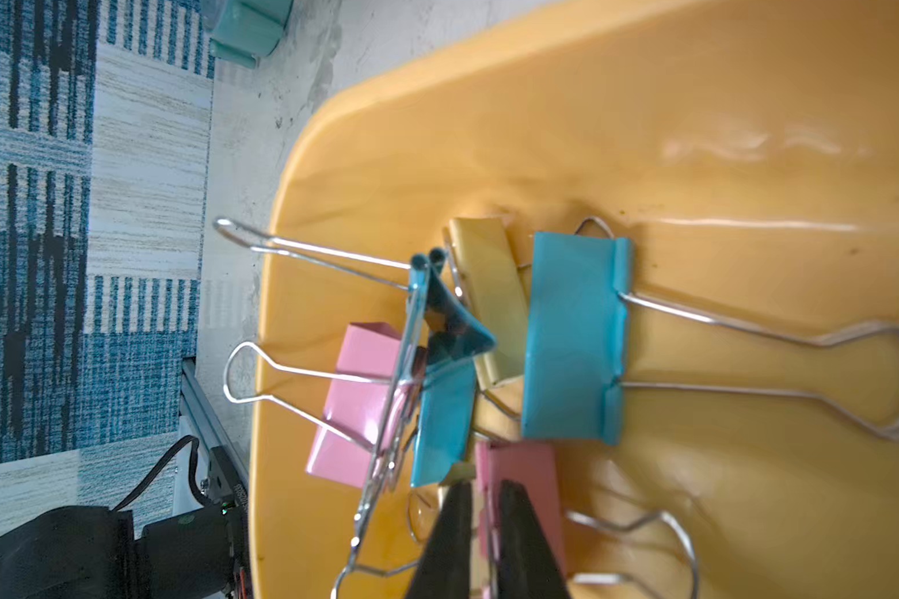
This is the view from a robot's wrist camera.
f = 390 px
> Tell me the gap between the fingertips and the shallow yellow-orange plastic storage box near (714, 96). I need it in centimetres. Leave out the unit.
9
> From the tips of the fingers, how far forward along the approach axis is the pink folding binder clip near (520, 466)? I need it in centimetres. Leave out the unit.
1
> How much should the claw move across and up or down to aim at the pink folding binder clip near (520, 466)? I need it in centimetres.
1 to the right, 0 up
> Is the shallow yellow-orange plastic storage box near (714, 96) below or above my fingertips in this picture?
above
